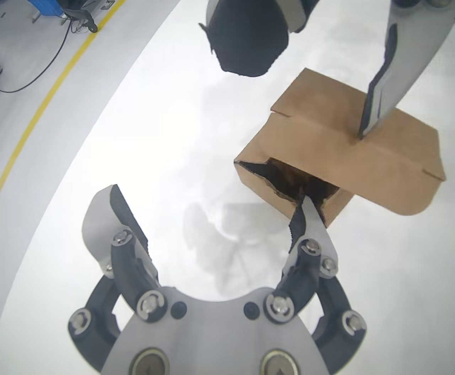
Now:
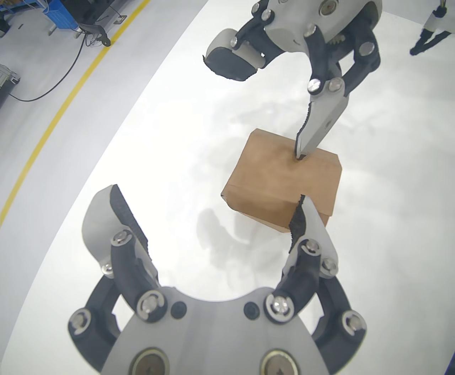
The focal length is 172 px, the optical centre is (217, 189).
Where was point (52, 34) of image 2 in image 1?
[36, 21]
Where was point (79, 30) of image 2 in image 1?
[64, 16]
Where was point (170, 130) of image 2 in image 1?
[166, 108]
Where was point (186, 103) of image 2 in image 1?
[184, 78]
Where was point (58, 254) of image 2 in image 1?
[38, 253]
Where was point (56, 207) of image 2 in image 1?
[43, 204]
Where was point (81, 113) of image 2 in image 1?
[67, 103]
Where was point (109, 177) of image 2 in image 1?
[95, 163]
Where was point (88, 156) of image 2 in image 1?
[75, 149]
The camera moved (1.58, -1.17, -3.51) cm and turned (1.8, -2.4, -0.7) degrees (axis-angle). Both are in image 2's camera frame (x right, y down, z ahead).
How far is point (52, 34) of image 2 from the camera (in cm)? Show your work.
In image 1: (36, 21)
Lens distortion: too large to triangulate
Depth by eye ≈ 183.2 cm
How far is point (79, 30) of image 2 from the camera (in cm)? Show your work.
In image 1: (64, 16)
Lens distortion: too large to triangulate
Depth by eye ≈ 163.4 cm
